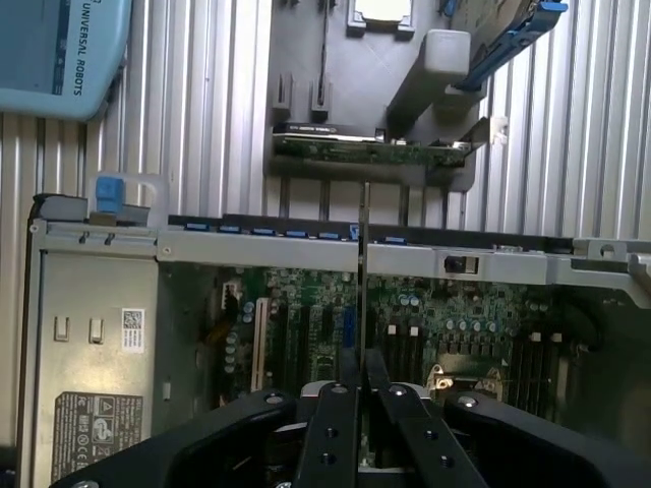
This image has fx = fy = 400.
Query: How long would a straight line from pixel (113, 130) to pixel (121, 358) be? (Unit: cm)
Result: ~25.3 centimetres.
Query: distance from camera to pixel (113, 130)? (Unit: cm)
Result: ~38.7 centimetres.
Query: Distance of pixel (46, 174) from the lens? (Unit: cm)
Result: ~38.5 centimetres.
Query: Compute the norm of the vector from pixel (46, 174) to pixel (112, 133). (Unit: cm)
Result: ~7.5 centimetres.
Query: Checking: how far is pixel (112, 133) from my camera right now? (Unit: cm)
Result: ~38.7 centimetres.
